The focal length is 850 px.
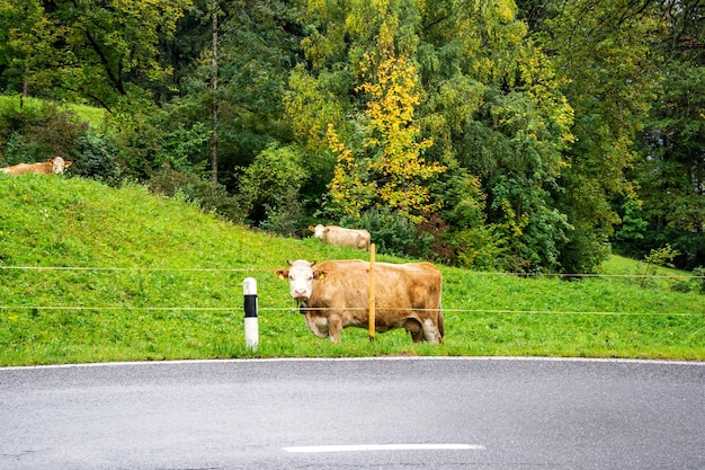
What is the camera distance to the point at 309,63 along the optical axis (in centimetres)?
4466

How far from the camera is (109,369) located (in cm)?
1052

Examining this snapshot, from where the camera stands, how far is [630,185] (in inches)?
1601

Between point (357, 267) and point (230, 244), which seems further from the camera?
point (230, 244)

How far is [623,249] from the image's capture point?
67.4 metres

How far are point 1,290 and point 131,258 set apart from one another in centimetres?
420

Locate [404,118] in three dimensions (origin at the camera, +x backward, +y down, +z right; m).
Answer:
(-30.92, -4.24, 1.91)

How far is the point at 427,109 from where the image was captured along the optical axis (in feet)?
108

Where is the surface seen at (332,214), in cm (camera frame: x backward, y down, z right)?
(-3481, -83, -81)

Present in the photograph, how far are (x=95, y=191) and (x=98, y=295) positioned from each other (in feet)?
24.8

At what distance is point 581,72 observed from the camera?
76.5 ft

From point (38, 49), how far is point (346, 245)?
55.3 feet

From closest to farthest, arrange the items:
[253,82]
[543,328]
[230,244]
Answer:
[543,328], [230,244], [253,82]

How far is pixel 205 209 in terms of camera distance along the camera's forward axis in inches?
1201

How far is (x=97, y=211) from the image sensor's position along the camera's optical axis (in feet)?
77.2

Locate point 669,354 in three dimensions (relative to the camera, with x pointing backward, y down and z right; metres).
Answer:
(-12.12, 1.71, 4.54)

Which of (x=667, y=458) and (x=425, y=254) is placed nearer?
(x=667, y=458)

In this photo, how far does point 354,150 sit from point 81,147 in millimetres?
10236

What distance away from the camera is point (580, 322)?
73.5ft

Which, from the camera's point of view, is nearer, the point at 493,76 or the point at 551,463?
the point at 551,463

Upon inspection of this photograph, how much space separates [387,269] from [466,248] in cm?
1986

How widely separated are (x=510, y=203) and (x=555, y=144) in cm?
319

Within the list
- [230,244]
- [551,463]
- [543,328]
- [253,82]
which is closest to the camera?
[551,463]
